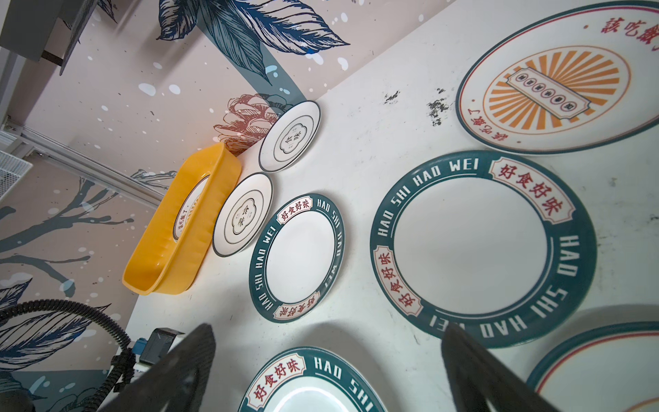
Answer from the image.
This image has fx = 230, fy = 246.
> Project the fingertip-to-lettered green-rimmed plate located at (298, 251) vector onto the approach axis: how long is it?
22.4 cm
> Project the fingertip-to-round white green-rimmed plate located at (484, 246) vector onto the approach axis: how long is it?
11.1 cm
> What lateral offset do the fingertips have to make up to be aligned with the lettered green-rimmed plate located at (298, 251)?
Left: 4.2 cm
> The round white green-rimmed plate located at (484, 246) sits on which side of the fingers, left or right?
Right
